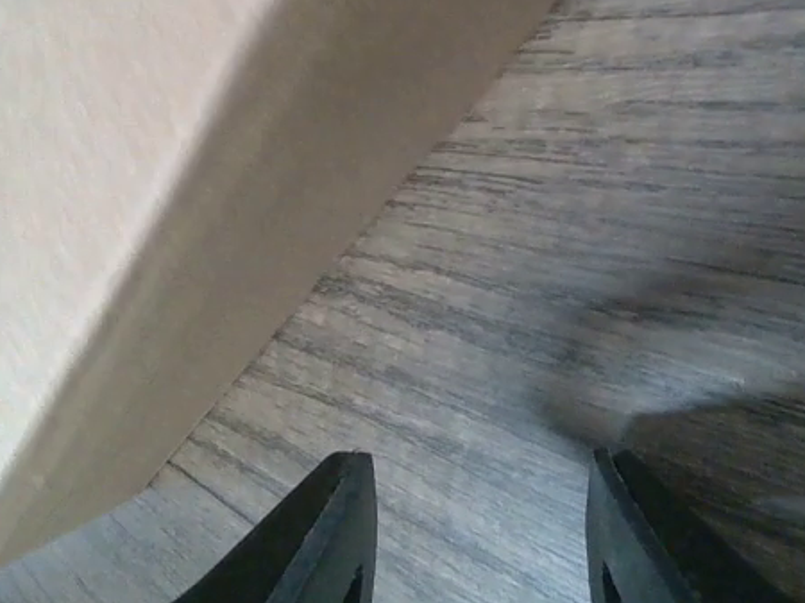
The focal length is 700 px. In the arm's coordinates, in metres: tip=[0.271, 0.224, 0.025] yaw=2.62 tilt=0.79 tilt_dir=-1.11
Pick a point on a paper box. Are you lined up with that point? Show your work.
Paper box: pixel (135, 81)
Spot straight below the gripper: (542, 465)
Offset right in the image ≈ -0.016 m
Offset up in the image ≈ 0.052 m
Image right, in the arm's axes = (cos(yaw), sin(yaw)) = (cos(2.62), sin(2.62)) = (-0.867, 0.498)
Image up, in the arm's axes = (-sin(yaw), cos(yaw)) = (-0.498, -0.867)
Move = offset right · image right + offset up · image up = -0.016 · (-0.867, 0.498) + 0.052 · (-0.498, -0.867) = (-0.012, -0.053) m
New position = tip + move = (0.271, 0.224) + (-0.012, -0.053) = (0.259, 0.171) m
Distance to move = √((-0.012)² + (-0.053)²) = 0.054 m
Lined up (within 0.02 m)? 0.054 ≥ 0.02, so no
